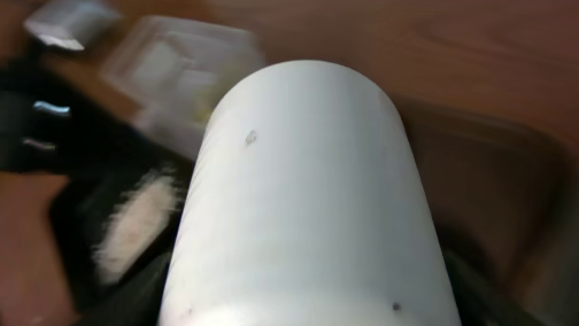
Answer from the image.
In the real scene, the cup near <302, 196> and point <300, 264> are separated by 0.014 metres, point to point.
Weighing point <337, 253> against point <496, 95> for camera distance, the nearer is point <337, 253>.
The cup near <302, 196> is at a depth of 0.075 metres.
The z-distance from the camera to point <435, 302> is 0.072 metres.
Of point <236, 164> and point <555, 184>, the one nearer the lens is point <236, 164>.
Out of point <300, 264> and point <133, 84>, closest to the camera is point <300, 264>.
